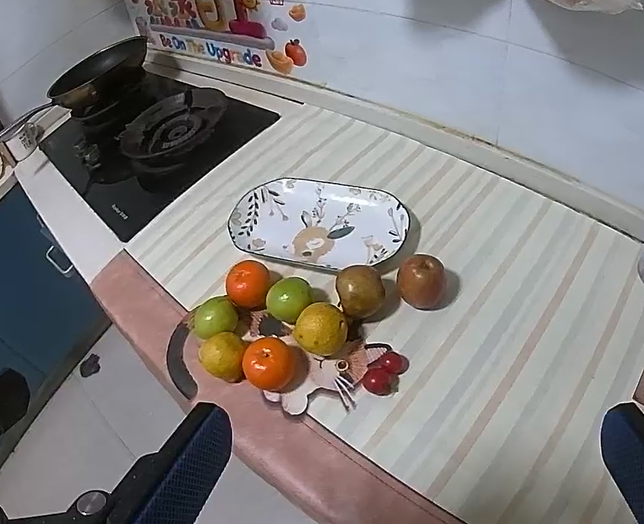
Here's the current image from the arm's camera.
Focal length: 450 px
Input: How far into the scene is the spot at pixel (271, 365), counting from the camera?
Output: Roughly 49.6 centimeters.
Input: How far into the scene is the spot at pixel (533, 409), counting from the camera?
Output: Roughly 44.1 centimeters.
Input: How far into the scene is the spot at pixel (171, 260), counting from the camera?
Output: Roughly 69.2 centimeters.
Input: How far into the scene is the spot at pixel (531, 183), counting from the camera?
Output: Roughly 63.7 centimeters.
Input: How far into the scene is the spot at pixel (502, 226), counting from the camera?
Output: Roughly 60.9 centimeters.
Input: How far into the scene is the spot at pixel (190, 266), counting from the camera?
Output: Roughly 67.6 centimeters.
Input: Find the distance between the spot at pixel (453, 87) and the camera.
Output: Roughly 63.6 centimeters.
